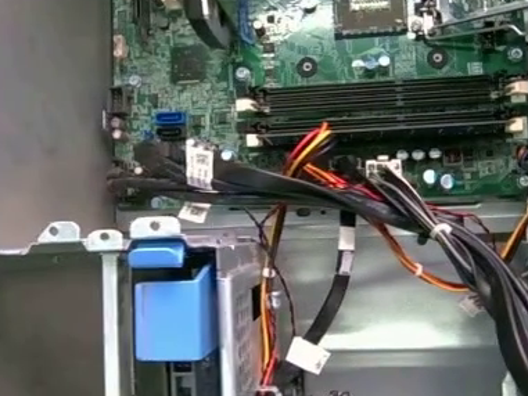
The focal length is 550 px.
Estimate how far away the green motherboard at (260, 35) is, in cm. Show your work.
True size: about 23.7 cm
Edges: (114, 35), (520, 35)
Size in the image = 520 - 114 = 406 px
Distance from the camera = focal length * true size / size in the image = 550 * 23.7 / 406 = 32.1 cm
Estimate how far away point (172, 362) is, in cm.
18.6
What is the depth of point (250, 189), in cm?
25.3
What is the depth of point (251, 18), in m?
0.327
